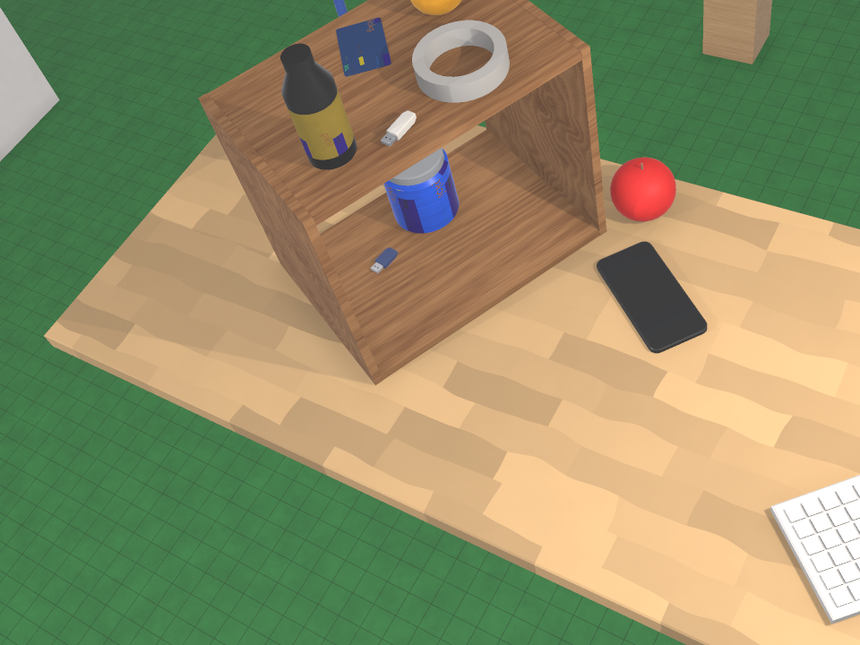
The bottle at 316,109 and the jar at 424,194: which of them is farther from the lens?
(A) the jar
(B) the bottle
(A)
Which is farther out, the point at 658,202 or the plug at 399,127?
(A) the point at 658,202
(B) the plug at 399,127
(A)
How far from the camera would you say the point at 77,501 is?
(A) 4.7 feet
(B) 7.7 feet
(B)
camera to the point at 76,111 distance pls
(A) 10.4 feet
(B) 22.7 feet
(A)
